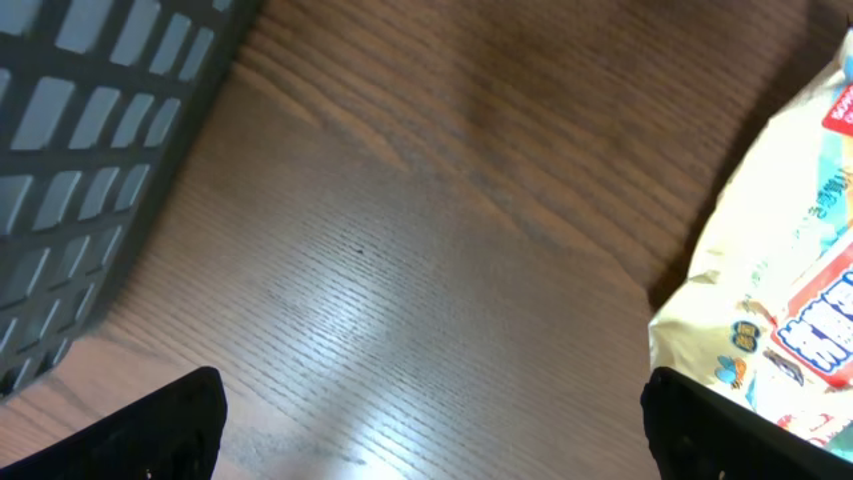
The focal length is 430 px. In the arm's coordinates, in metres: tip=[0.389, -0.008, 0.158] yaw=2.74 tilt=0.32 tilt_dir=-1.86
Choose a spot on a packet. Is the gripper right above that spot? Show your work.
Packet: at (751, 331)
Where the gripper would land: (438, 259)
Error right in the image ≈ 0.161 m
Error up in the image ≈ -0.028 m
Image right, in the arm's axes = (cos(yaw), sin(yaw)) = (cos(2.74), sin(2.74)) = (-0.920, 0.391)
Image up, in the arm's axes = (-sin(yaw), cos(yaw)) = (-0.391, -0.920)
Move = error right * image right + error up * image up = 0.161 * (-0.920, 0.391) + (-0.028) * (-0.391, -0.920) = (-0.137, 0.089) m
New position = tip + move = (0.389, -0.008) + (-0.137, 0.089) = (0.252, 0.081) m
Length of the move = sqrt((-0.137)^2 + 0.089^2) = 0.163 m
Lined up (within 0.02 m)? 0.163 >= 0.02, so no
